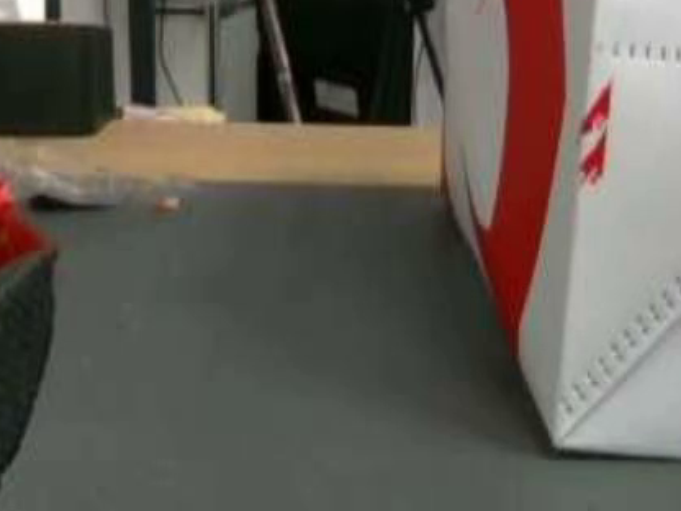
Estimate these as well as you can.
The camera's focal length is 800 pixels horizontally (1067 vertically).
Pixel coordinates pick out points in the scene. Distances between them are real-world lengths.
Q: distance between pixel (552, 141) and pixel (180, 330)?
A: 170 millimetres or so.
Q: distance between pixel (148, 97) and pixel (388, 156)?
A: 822 millimetres or so.
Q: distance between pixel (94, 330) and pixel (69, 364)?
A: 30 millimetres or so.
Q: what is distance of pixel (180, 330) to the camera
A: It's roughly 342 millimetres from the lens.
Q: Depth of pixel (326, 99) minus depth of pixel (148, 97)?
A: Around 1277 millimetres, I think.
